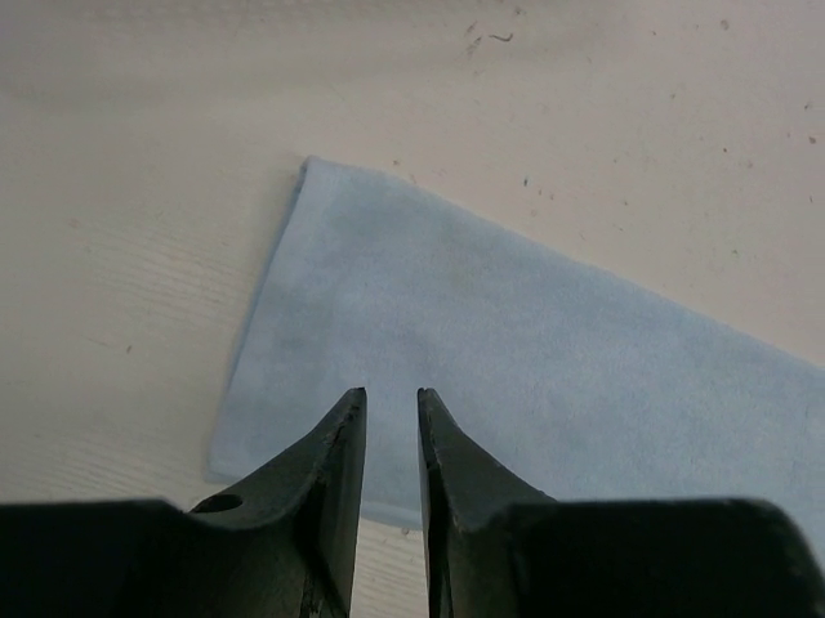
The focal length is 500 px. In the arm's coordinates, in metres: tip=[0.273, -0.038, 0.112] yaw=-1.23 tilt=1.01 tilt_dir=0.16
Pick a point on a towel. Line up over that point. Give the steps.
Towel: at (516, 348)
Going straight down, the gripper lands at: (343, 392)
Error right in the picture: about 0.094 m
Error up in the picture: about 0.023 m
Picture right, in the arm's axes = (cos(yaw), sin(yaw)) = (cos(-1.23), sin(-1.23)) = (0.334, -0.942)
Picture up, in the arm's axes = (-sin(yaw), cos(yaw)) = (0.942, 0.334)
Move = error right * picture right + error up * picture up = 0.094 * (0.334, -0.942) + 0.023 * (0.942, 0.334) = (0.053, -0.081) m
Target = tip + move = (0.273, -0.038) + (0.053, -0.081) = (0.326, -0.119) m
Distance to move = sqrt(0.053^2 + (-0.081)^2) = 0.097 m
Lined up before the move (within 0.02 m)? 0.097 >= 0.02, so no
